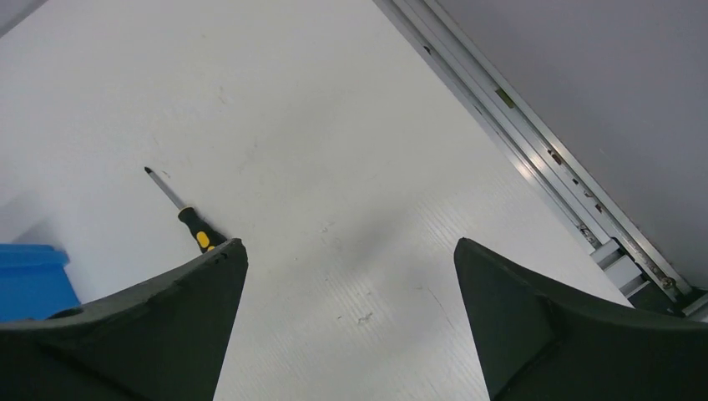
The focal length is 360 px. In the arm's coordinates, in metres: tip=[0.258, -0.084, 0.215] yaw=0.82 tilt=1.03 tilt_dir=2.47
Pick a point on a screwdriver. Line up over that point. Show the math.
Screwdriver: at (204, 237)
Going straight down, the gripper lands at: (381, 252)
Offset right in the image ~ -0.181 m
Offset up in the image ~ 0.015 m
Image right, in the arm's axes = (cos(yaw), sin(yaw)) = (cos(0.82), sin(0.82)) = (0.682, 0.731)
Image up, in the arm's axes = (-sin(yaw), cos(yaw)) = (-0.731, 0.682)
Move = offset right * image right + offset up * image up = -0.181 * (0.682, 0.731) + 0.015 * (-0.731, 0.682) = (-0.134, -0.122) m
Goal = tip + move = (0.258, -0.084) + (-0.134, -0.122) = (0.124, -0.206) m
Length of the move = sqrt((-0.134)**2 + (-0.122)**2) = 0.181 m
Already lined up (within 0.02 m)? 0.181 >= 0.02, so no
